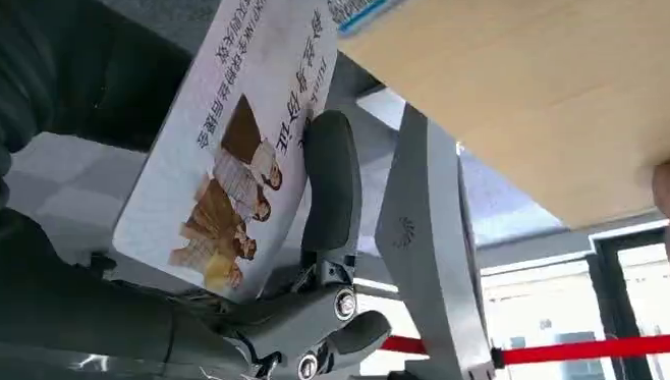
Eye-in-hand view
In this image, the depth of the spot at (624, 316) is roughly 288.5 cm.
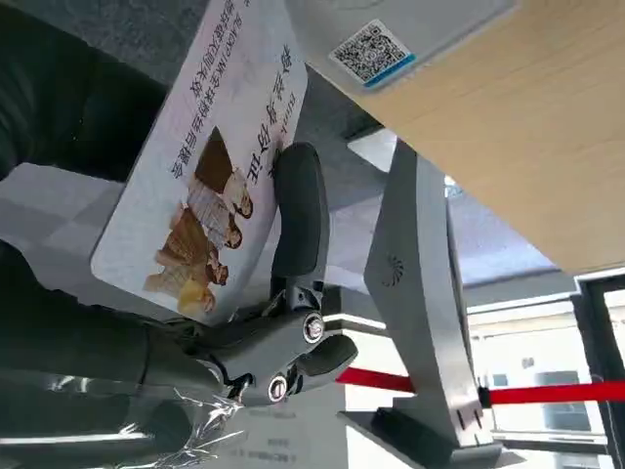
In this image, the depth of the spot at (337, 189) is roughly 184.7 cm.
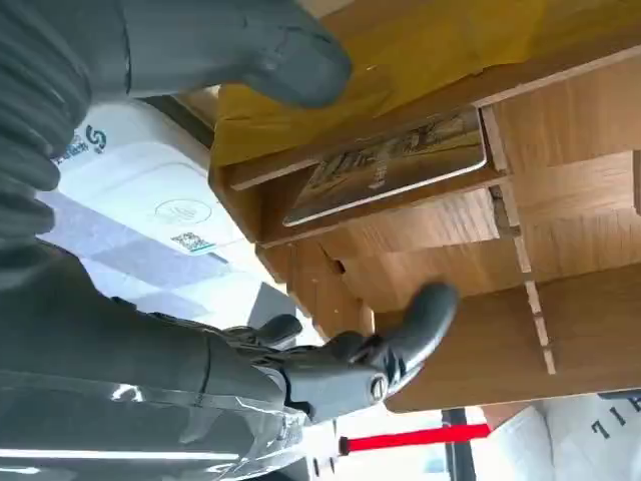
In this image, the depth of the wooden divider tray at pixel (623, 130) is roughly 14.5 cm.
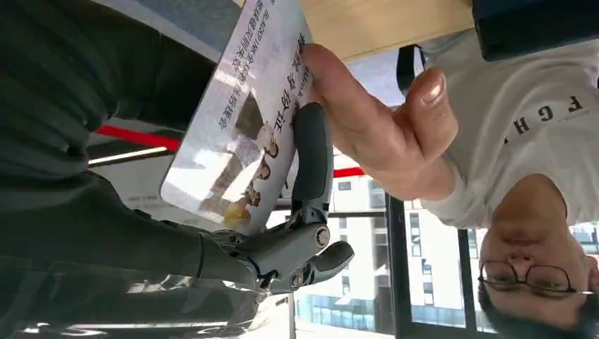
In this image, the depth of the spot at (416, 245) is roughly 313.6 cm.
